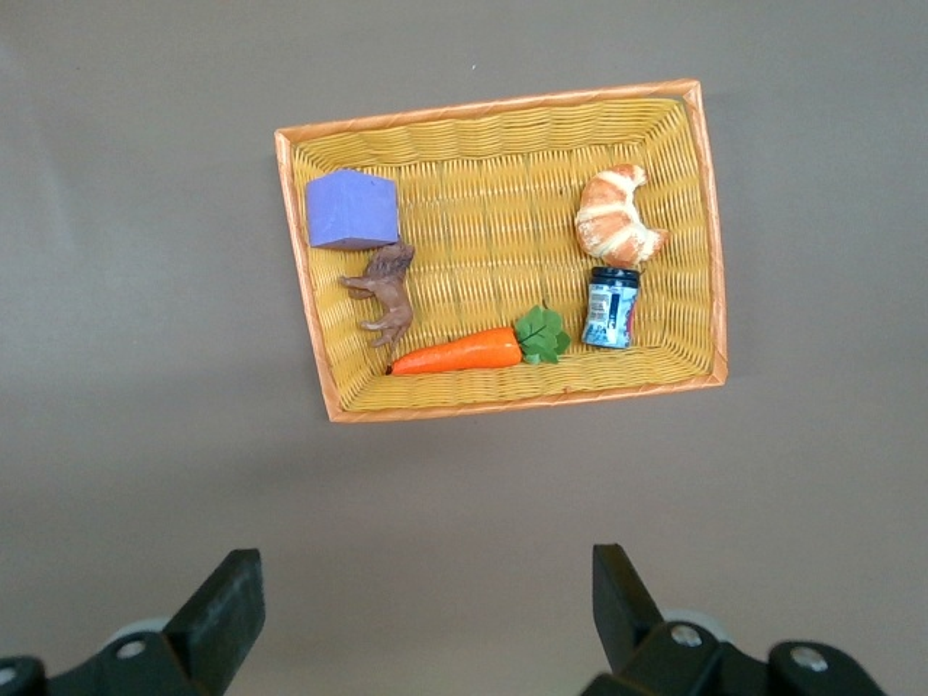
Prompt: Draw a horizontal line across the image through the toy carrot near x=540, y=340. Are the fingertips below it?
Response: yes

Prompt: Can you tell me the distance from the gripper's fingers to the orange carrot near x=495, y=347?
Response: 16.2 inches

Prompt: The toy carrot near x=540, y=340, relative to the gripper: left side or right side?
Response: right

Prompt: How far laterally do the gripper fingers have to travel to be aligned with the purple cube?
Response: left 3.5 inches

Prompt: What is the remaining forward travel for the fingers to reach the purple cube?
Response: 14.0 inches

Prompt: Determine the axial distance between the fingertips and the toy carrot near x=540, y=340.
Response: 15.9 inches

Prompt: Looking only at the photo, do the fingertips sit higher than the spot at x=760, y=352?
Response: no

